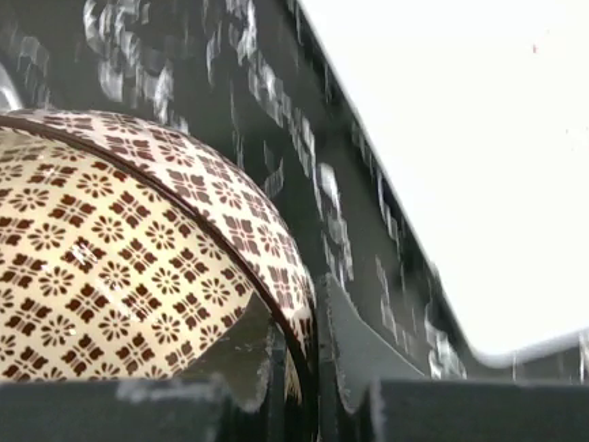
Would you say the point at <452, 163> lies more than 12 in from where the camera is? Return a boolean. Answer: true
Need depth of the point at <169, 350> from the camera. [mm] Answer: The depth is 157 mm.
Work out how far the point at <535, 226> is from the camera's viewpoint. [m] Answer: 0.381 m or so.
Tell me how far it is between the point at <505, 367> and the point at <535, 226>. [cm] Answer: I'd say 14.1 cm.
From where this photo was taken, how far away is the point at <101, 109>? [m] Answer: Approximately 0.424 m.
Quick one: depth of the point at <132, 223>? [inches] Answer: Its depth is about 5.7 in.
